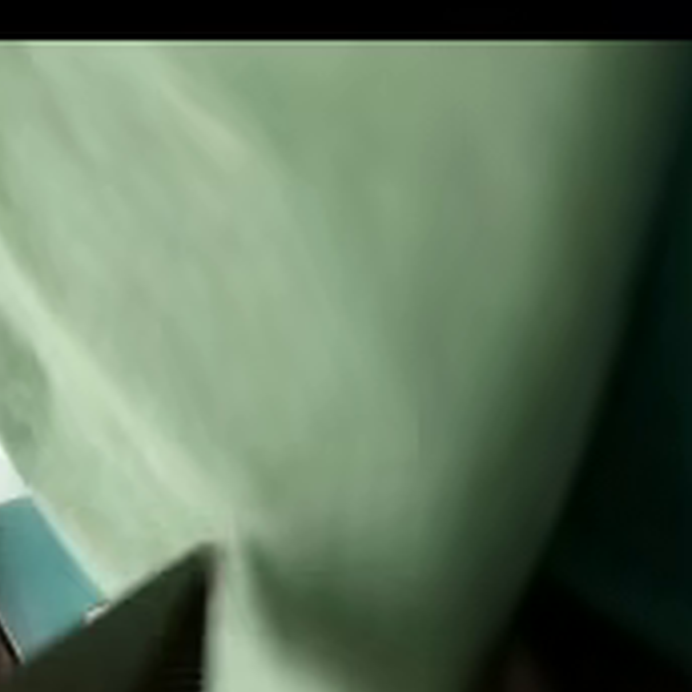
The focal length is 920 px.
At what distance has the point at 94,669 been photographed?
0.111 metres

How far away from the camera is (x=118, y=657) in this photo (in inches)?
4.50

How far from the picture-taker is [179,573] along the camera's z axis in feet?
0.477

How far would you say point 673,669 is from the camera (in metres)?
0.116

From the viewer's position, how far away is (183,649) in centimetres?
13.6

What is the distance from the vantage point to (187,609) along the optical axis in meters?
0.138

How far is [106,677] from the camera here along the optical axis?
0.361ft

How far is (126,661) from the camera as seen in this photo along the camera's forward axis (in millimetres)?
114
